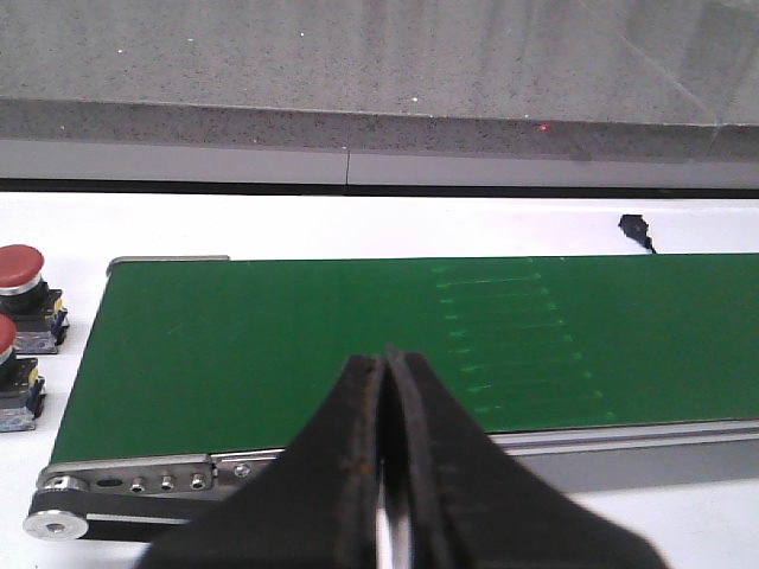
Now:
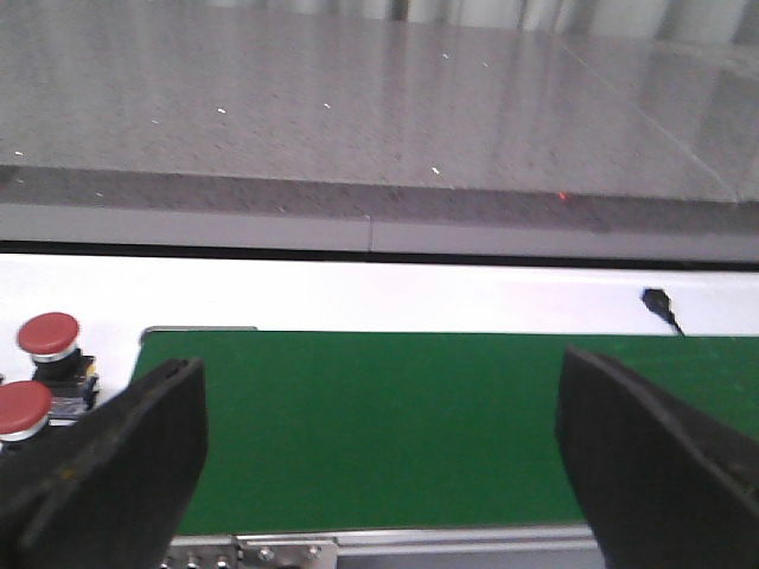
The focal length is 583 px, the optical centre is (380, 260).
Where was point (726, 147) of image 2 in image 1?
[711, 75]
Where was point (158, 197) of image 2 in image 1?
[125, 129]
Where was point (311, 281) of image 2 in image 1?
[288, 216]
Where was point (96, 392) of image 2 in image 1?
[66, 327]
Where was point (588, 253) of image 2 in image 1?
[570, 184]
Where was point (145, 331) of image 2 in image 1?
[112, 262]
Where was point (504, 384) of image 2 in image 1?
[481, 308]
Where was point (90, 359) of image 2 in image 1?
[57, 293]
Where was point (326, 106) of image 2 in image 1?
[301, 34]
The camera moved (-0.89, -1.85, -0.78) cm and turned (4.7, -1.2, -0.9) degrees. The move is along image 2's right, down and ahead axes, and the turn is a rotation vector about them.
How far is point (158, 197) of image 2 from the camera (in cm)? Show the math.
In image 1: (125, 129)
Lens distortion: small
Corrected for the turn = (125, 129) rotated by (-4.7, 1.2, 0.9) degrees = (145, 176)
Parallax in y = 176 - 197 = -21 px
Pixels from centre = 176 - 260 = -84 px
Depth = (focal length * move down - pixels from centre * move ahead) / parallax = (583 * (-1.85) - (-84) * (-0.78)) / (-21) = (-1078.55 - 65.52) / (-21) = -1144.07 / (-21) = 54.5 cm
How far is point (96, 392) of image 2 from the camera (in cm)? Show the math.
In image 1: (66, 327)
Lens distortion: small
Corrected for the turn = (66, 327) rotated by (-4.7, 1.2, 0.9) degrees = (76, 370)
Parallax in y = 370 - 392 = -22 px
Pixels from centre = 370 - 260 = 110 px
Depth = (focal length * move down - pixels from centre * move ahead) / parallax = (583 * (-1.85) - 110 * (-0.78)) / (-22) = (-1078.55 - (-85.8)) / (-22) = -992.75 / (-22) = 45.1 cm
